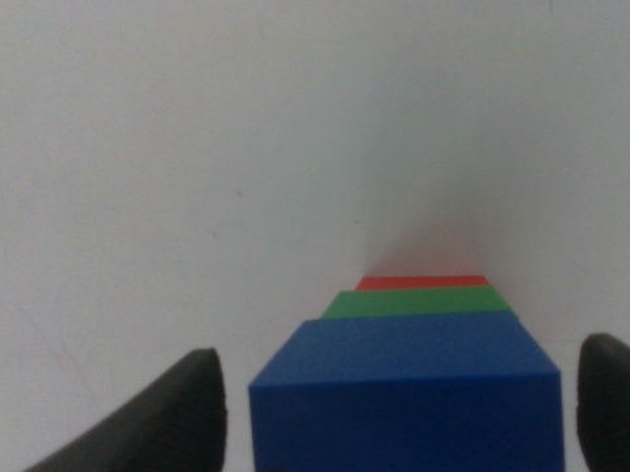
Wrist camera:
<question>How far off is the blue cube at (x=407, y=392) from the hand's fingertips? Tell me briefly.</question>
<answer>The gap between the jaw tips and the blue cube at (x=407, y=392) is about 0.1 inches.</answer>
